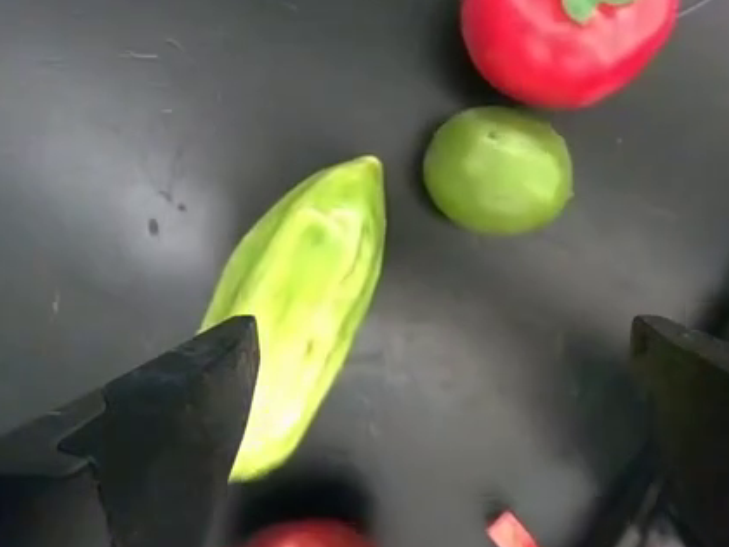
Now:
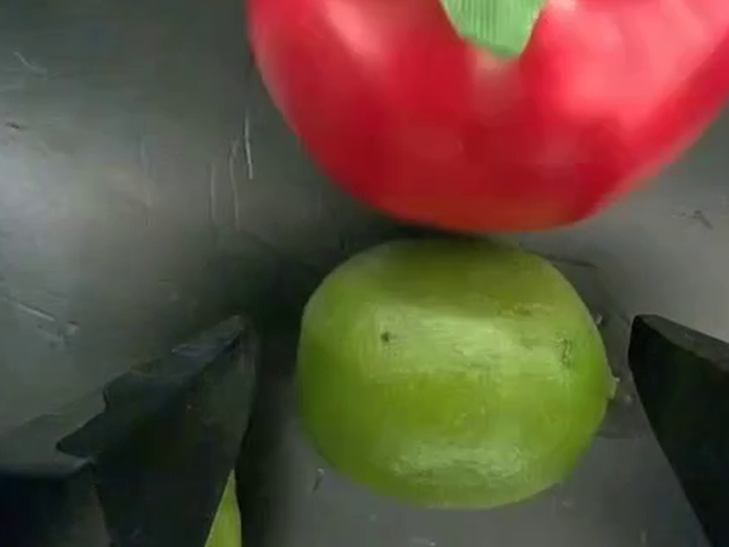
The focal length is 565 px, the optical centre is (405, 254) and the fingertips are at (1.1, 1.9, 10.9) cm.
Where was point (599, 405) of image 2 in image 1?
[566, 194]
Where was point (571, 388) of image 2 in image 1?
[558, 177]
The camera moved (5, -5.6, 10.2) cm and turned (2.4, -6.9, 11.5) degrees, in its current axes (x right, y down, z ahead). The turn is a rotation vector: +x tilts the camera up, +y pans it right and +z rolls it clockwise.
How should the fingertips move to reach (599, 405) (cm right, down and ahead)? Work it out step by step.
In image 1: (566, 194)
Lens distortion: small
Corrected for the turn = (566, 194) rotated by (-2.4, 6.9, -11.5) degrees = (627, 177)
Parallax in y = 177 - 405 = -228 px
Pixels from centre = 177 - 254 = -77 px
Depth = (focal length × move down - pixels from centre × move ahead) / parallax = (565 × (-5.6) - (-77) × 10.2) / (-228) = (-3164 - (-785.4)) / (-228) = -2378.6 / (-228) = 10.4 cm
Right of the camera = (x - centre x) × depth / focal length = (599 - 405) × 10.4 / 565 = 3.6 cm
Down from the camera = (y - centre y) × depth / focal length = (405 - 254) × 10.4 / 565 = 2.8 cm
Offset = (right, down, depth) - fingertips = (3.6, 2.8, 10.4) - (1.1, 1.9, 10.9) = (2.5, 0.9, -0.5) cm
Would closing now pinch that exact spot? maybe
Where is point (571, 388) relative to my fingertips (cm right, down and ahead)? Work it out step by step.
In image 1: (558, 177)
Lens distortion: small
Corrected for the turn = (558, 177) rotated by (-2.4, 6.9, -11.5) degrees = (615, 161)
Parallax in y = 161 - 388 = -227 px
Pixels from centre = 161 - 254 = -93 px
Depth = (focal length × move down - pixels from centre × move ahead) / parallax = (565 × (-5.6) - (-93) × 10.2) / (-227) = (-3164 - (-948.6)) / (-227) = -2215.4 / (-227) = 9.8 cm
Right of the camera = (x - centre x) × depth / focal length = (571 - 405) × 9.8 / 565 = 2.9 cm
Down from the camera = (y - centre y) × depth / focal length = (388 - 254) × 9.8 / 565 = 2.3 cm
Offset = (right, down, depth) - fingertips = (2.9, 2.3, 9.8) - (1.1, 1.9, 10.9) = (1.8, 0.4, -1.1) cm
Would closing now pinch that exact spot? yes
